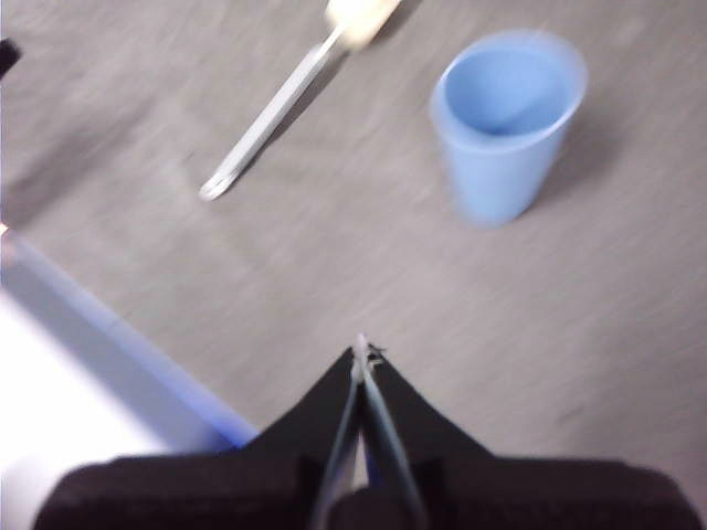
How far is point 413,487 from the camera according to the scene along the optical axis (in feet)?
0.24

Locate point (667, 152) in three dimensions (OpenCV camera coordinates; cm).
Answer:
(23.5, -8.5, 38.5)

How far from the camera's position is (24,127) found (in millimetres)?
538

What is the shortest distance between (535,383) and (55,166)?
49.0 centimetres

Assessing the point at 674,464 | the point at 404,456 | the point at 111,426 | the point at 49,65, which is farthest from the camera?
the point at 49,65

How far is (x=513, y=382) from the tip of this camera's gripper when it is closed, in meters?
0.23

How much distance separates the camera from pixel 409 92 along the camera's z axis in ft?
1.50

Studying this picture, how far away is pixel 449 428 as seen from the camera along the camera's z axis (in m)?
0.09

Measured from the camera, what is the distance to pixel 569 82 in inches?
11.50

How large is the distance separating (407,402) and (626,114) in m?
0.40

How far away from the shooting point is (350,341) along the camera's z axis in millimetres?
369

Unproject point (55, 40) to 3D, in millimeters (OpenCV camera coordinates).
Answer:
(-366, -267, 594)

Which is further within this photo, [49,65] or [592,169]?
[49,65]

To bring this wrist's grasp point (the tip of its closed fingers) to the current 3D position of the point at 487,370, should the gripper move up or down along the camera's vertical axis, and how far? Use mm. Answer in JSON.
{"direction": "down", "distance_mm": 47}

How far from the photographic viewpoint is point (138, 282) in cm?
42.4

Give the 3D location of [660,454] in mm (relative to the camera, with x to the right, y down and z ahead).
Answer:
(180, 115, 302)

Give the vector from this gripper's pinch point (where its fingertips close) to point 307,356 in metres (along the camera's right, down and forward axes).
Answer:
(-0.040, 0.043, 0.236)

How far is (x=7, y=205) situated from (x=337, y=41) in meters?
0.36

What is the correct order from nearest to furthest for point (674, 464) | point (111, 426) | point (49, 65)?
point (674, 464) < point (111, 426) < point (49, 65)

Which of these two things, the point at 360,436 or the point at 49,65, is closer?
the point at 360,436

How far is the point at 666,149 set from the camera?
0.39 metres

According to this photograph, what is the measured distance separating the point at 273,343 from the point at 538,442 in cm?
19.7

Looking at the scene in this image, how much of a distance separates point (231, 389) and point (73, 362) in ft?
0.47

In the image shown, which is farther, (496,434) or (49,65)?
(49,65)

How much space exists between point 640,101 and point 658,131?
3.4cm

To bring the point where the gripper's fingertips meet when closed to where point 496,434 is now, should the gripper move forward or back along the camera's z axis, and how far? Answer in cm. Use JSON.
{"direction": "forward", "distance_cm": 18.9}

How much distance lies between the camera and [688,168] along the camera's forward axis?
1.233 feet
